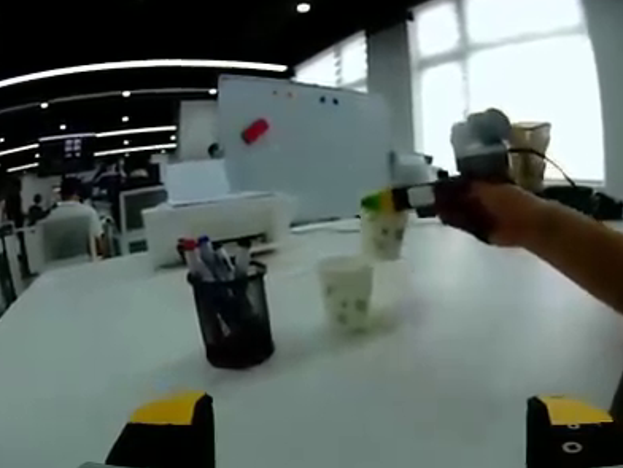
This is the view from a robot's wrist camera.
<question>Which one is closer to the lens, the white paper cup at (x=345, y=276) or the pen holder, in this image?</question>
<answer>the pen holder</answer>
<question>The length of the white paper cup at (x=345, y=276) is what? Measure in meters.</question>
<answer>0.094 m</answer>
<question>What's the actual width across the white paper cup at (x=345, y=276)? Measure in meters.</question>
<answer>0.057 m</answer>
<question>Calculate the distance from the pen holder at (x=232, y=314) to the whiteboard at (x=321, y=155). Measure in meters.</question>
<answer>1.194 m</answer>
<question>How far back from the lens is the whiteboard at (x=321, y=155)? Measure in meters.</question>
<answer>1.413 m</answer>
